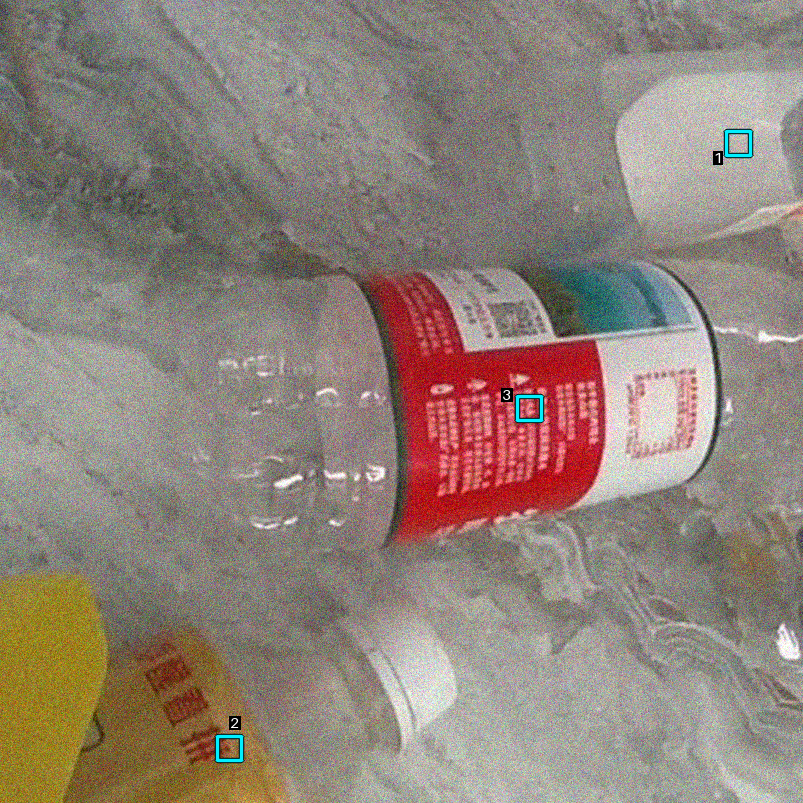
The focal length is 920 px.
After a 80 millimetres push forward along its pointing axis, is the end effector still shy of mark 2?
No.

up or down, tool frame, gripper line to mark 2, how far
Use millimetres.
down 78

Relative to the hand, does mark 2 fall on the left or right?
left

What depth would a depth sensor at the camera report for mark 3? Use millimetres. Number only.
213

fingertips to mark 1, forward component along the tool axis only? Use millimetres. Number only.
190

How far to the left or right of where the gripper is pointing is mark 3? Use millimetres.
left 5

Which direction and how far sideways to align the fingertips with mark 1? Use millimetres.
right 54

